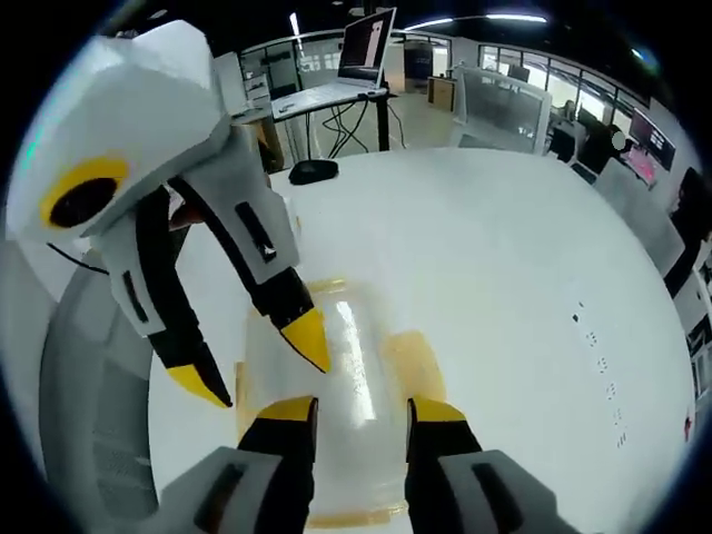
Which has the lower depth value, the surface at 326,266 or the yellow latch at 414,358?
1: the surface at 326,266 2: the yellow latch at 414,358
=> 2
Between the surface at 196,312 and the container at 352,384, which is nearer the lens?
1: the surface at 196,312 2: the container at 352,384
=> 2
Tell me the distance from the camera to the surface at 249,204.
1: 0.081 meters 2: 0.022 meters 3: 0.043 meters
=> 1
